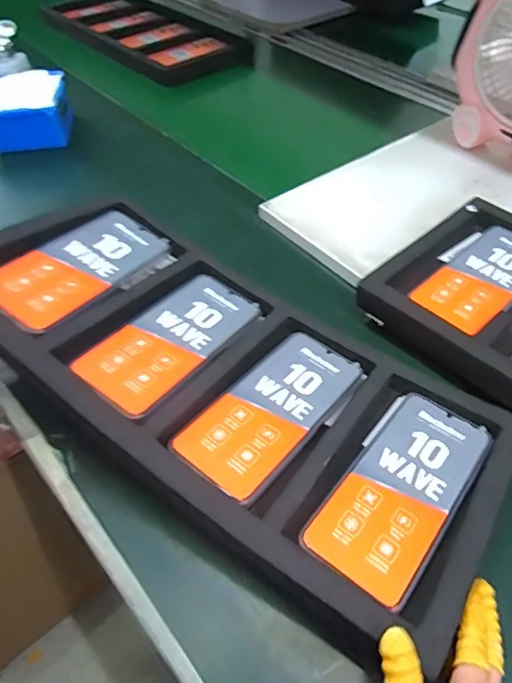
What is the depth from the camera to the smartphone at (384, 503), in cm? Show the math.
Edge pixels: (459, 416), (347, 579)
Real size across the line of sight ≈ 14.8 cm
Size in the image = √((459 − 347)² + (579 − 416)²) = 198 px
Focal length ≈ 510 px
Distance from the camera = focal length × real size / size in the image = 510 × 14.8 / 198 = 38.1 cm
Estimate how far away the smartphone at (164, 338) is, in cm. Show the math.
Edge pixels: (101, 396), (228, 286)
Real size across the line of sight ≈ 15.0 cm
Size in the image = √((228 − 101)² + (396 − 286)²) = 168 px
Distance from the camera = focal length × real size / size in the image = 510 × 15.0 / 168 = 45.5 cm
